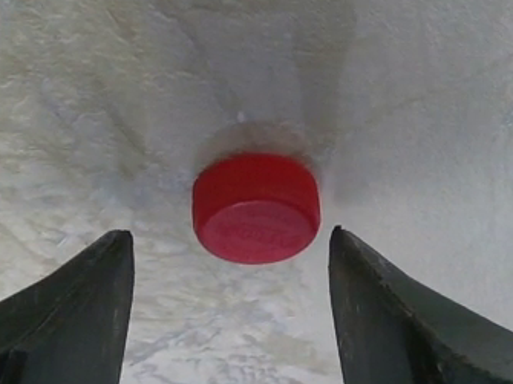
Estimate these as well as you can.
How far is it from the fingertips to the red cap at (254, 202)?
Around 1.5 cm to the red cap at (254, 202).
